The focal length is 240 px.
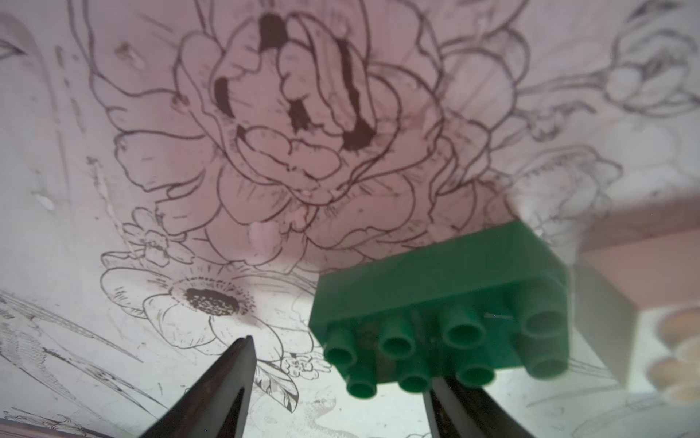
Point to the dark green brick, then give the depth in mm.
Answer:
(439, 299), 63 mm

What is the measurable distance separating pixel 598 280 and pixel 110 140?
140 mm

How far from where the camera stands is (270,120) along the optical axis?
0.063 metres

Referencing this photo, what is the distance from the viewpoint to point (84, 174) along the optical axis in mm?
78

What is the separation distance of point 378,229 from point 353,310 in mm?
23

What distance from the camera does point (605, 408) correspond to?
10.2 cm

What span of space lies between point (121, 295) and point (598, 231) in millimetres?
172

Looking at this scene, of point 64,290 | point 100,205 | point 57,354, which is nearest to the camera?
point 100,205

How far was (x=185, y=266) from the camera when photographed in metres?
0.092

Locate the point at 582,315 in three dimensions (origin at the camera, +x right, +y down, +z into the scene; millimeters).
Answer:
(75, 29, 75)

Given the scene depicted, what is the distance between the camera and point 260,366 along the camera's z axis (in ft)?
0.390

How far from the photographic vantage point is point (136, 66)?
2.40 inches

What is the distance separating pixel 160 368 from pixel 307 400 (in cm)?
8.0

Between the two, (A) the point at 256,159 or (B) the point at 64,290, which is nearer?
(A) the point at 256,159

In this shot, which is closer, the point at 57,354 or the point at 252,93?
the point at 252,93

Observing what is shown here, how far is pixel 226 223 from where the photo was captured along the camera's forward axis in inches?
3.18

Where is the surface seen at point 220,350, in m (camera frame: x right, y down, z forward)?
(-0.056, 0.060, 0.117)

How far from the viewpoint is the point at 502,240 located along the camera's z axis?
0.066 metres
